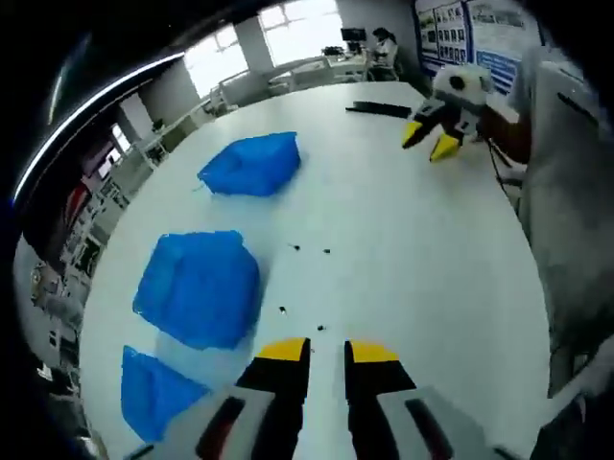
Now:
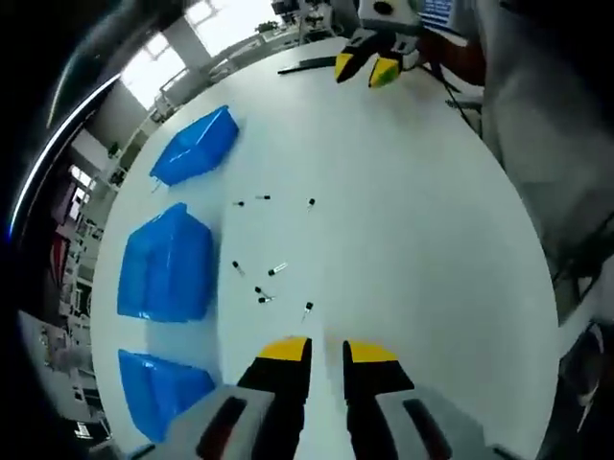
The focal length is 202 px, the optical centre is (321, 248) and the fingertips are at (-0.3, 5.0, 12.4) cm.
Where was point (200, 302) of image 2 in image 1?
[233, 337]
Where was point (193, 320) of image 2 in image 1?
[222, 348]
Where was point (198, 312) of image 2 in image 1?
[230, 344]
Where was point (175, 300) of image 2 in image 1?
[203, 324]
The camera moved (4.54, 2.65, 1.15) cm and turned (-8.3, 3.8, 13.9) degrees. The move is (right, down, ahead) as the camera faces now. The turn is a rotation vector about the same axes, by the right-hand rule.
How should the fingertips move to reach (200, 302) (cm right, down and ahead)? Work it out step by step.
In image 1: (233, 337)
Lens distortion: too large to triangulate
Depth ≈ 17.4 cm
Right of the camera ≈ -12.4 cm
Down from the camera ≈ 5.5 cm
From the fingertips = (right, down, depth) − fingertips = (-12.4, 5.5, 17.4) − (-0.3, 5.0, 12.4) = (-12.1, 0.5, 5.0) cm
Would closing now pinch that exact spot? no
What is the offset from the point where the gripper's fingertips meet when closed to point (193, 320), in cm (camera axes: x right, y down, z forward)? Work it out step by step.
In image 1: (222, 348)
Lens distortion: too large to triangulate
Depth ≈ 18.2 cm
Right of the camera ≈ -14.3 cm
Down from the camera ≈ 8.0 cm
From the fingertips = (right, down, depth) − fingertips = (-14.3, 8.0, 18.2) − (-0.3, 5.0, 12.4) = (-14.0, 3.0, 5.8) cm
Would closing now pinch that exact spot? no
